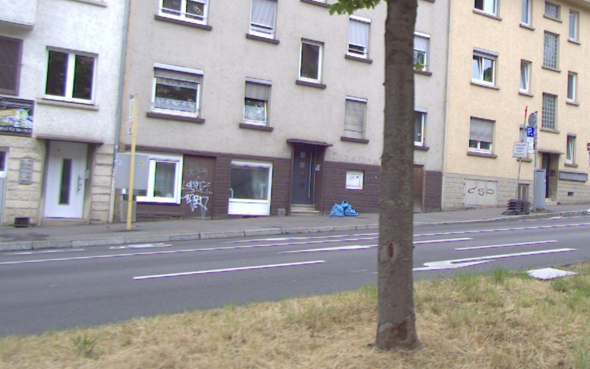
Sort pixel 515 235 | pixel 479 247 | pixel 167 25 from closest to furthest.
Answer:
pixel 479 247, pixel 515 235, pixel 167 25

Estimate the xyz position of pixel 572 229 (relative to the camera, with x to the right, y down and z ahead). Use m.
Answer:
(6.94, 1.09, 13.44)

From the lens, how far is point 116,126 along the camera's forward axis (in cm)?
1713

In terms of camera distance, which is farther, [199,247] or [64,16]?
[64,16]

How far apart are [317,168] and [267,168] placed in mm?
1943

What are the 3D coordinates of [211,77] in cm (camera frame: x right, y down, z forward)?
(-269, -336, 1843)

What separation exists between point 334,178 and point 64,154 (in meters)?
8.97

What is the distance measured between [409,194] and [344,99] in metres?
17.3

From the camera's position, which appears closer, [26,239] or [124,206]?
[26,239]

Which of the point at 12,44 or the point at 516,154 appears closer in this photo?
the point at 12,44

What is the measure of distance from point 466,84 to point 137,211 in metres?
14.5

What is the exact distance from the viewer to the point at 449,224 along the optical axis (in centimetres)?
1584

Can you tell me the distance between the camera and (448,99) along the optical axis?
2308 centimetres

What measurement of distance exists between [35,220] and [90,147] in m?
2.41

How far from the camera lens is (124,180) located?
15.0m

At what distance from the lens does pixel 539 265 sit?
7157 mm

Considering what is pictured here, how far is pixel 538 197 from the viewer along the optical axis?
73.4 ft

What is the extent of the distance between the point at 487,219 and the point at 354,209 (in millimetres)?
4757

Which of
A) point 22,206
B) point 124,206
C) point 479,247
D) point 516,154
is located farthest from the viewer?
point 516,154

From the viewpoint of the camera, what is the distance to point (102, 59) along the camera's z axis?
16.9 m

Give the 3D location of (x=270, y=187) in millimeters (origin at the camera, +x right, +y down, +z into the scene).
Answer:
(-800, 68, 19454)

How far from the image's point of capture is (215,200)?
60.9 feet

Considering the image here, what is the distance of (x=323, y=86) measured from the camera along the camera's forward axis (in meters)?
20.3
